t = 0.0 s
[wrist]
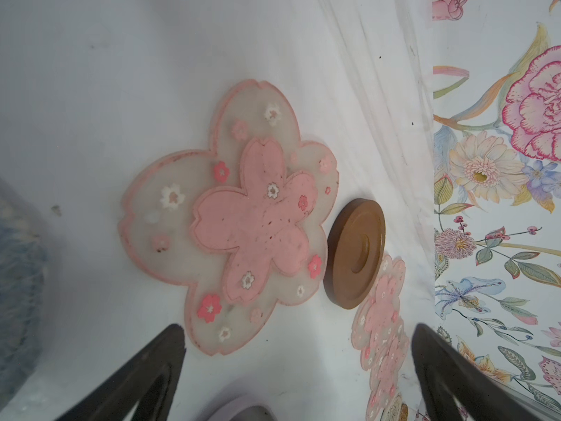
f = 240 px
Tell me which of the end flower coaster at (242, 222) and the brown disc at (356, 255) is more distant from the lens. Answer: The brown disc.
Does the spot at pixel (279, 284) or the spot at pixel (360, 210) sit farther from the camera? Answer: The spot at pixel (360, 210).
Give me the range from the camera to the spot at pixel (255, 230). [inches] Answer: 6 inches.
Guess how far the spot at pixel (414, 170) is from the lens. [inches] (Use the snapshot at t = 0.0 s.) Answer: 14 inches.
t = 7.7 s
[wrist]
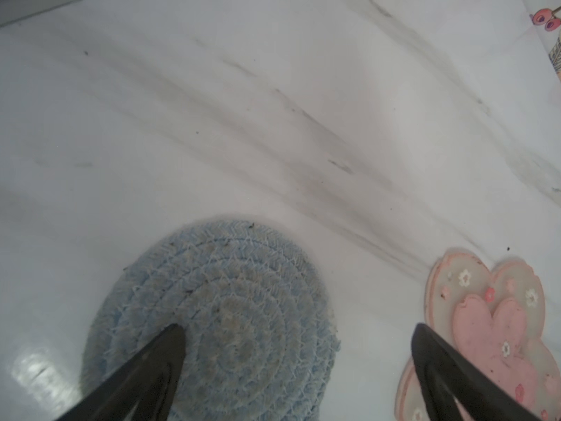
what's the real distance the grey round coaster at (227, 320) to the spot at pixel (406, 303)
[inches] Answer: 4 inches.
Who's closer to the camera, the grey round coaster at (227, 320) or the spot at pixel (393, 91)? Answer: The grey round coaster at (227, 320).
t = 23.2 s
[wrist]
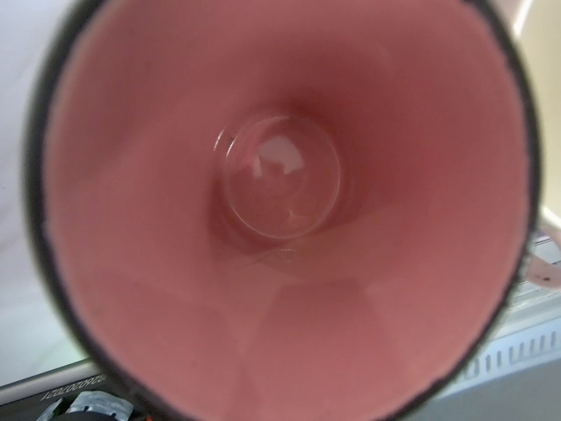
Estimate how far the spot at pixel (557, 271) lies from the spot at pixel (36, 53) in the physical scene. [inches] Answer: 11 inches.
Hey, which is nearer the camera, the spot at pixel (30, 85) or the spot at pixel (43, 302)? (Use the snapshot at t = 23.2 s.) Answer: The spot at pixel (30, 85).
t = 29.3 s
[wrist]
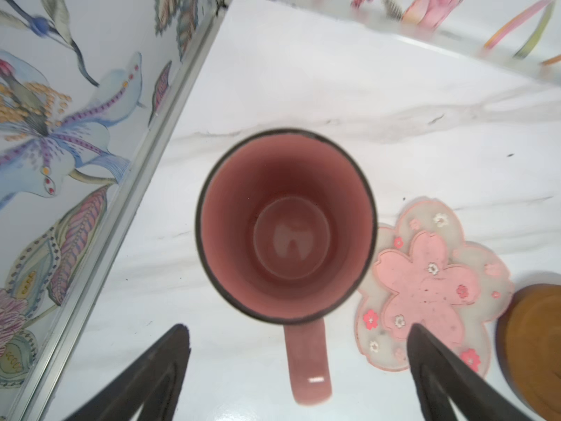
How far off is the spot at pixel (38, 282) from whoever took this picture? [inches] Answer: 10 inches.
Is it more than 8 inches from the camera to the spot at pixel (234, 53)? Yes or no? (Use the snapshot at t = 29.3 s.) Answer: Yes.
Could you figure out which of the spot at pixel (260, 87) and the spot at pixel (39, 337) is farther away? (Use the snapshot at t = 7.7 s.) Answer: The spot at pixel (260, 87).
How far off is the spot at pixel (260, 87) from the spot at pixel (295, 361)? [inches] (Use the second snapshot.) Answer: 5 inches.
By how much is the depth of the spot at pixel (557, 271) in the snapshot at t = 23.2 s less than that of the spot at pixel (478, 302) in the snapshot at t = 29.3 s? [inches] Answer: 5 inches.
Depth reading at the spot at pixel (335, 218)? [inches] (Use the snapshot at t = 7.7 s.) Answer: 5 inches.
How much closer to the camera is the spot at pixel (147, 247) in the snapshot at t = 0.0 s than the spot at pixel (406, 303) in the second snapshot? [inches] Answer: 1 inch.
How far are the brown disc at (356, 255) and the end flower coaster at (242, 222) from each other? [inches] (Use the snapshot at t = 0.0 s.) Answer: 6 inches.
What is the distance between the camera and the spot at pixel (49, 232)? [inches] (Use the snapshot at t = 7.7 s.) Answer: 4 inches.
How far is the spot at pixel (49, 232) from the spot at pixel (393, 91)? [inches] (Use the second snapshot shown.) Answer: 7 inches.
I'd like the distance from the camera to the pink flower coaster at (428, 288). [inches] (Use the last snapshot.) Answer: 8 inches.
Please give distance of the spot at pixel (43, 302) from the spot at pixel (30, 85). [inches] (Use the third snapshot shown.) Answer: 5 inches.
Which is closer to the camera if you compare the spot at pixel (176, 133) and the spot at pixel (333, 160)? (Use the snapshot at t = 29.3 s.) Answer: The spot at pixel (333, 160).
